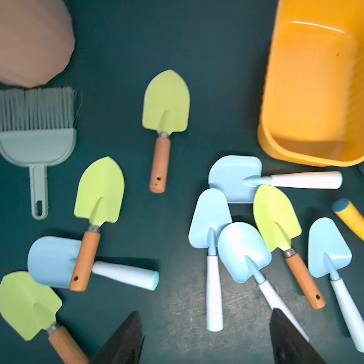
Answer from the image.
Operator: Is the lone light blue shovel at 52,260 left or right of the gripper, and by how much? In cm, please. Reply in plain English.
Robot: Probably 23 cm left.
Operator: The green wooden-handled shovel at 276,217 closer than 10 cm to the fingertips?
Robot: No
Operator: how much further does the gripper need to advance to be level with the grey-green brush at 35,126
In cm, please. Reply in plain English.
Robot: Something like 27 cm.
Operator: Do we move right or left to line up with the grey-green brush at 35,126? Reply in plain English.
Robot: Should be left.
Operator: What's the approach distance from the fingertips to the lone light blue shovel at 52,260? In cm, please. Reply in plain English.
Robot: Roughly 17 cm.
